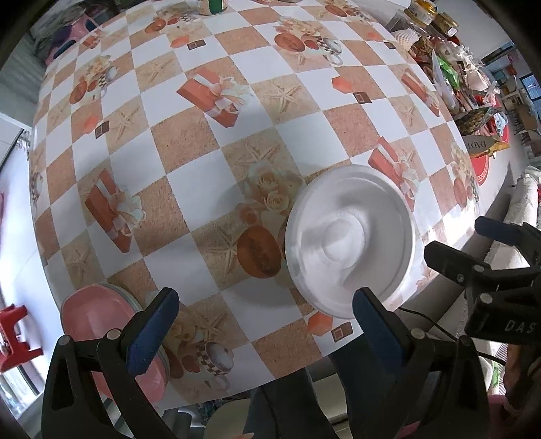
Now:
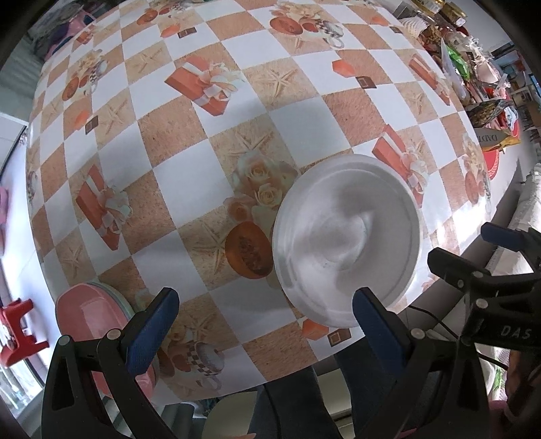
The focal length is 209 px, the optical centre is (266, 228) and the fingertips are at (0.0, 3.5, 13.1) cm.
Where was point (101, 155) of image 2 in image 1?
[113, 160]
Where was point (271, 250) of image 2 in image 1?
[279, 251]
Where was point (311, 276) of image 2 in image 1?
[317, 274]
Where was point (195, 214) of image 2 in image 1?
[208, 218]
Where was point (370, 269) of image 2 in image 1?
[368, 269]
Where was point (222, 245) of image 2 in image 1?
[234, 247]
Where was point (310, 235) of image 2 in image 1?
[316, 237]
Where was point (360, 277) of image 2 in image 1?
[360, 275]
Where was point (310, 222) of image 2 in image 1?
[316, 225]
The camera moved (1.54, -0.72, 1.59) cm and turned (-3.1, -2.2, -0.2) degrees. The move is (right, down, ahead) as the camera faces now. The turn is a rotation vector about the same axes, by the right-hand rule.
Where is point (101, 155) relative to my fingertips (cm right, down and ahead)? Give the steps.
Same point in image 1: (113, 160)
Lens distortion: too large to triangulate
Depth by eye ≈ 16.4 cm
Right of the camera ≈ -18.0 cm
Down from the camera ≈ -7.9 cm
Offset = (right, down, depth) − fingertips = (-18.0, -7.9, 16.4) − (0.0, 3.5, 13.1) = (-18.0, -11.4, 3.3) cm
Is that point where the fingertips would close? no
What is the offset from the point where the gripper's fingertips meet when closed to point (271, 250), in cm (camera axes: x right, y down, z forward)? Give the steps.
Same point in image 1: (279, 251)
Lens distortion: small
With the camera's turn undone = (279, 251) rotated by (3.1, 2.2, 0.2) degrees = (287, 240)
Shift in x = 287 − 271 = 16 px
Pixels from centre = 287 − 266 = 21 px
Depth = (focal length × move right − pixels from centre × move ahead) ÷ shift = (209 × 1.54 − 21 × 1.59) ÷ 16 = (321.86 − 33.39) ÷ 16 = 288.47 ÷ 16 = 18.0 cm
Right of the camera = (x − centre x) × depth ÷ focal length = (271 − 266) × 18.0 ÷ 209 = 0.4 cm
Down from the camera = (y − centre y) × depth ÷ focal length = (250 − 228) × 18.0 ÷ 209 = 1.9 cm
Offset = (right, down, depth) − fingertips = (0.4, 1.9, 18.0) − (0.0, 3.5, 13.1) = (0.4, -1.6, 4.9) cm
Is that point where the fingertips would close? no
